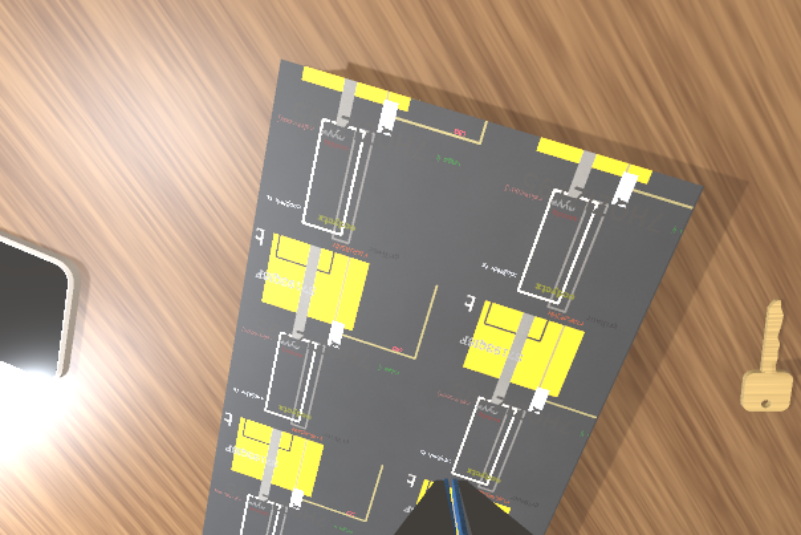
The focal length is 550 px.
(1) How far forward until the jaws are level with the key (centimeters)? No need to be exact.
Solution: 10
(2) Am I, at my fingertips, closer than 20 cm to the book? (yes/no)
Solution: yes
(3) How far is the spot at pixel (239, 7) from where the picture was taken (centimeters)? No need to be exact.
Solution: 23
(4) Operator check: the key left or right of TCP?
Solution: right
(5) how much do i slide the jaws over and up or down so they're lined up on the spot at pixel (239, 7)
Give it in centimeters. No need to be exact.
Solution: 8 left / 16 up
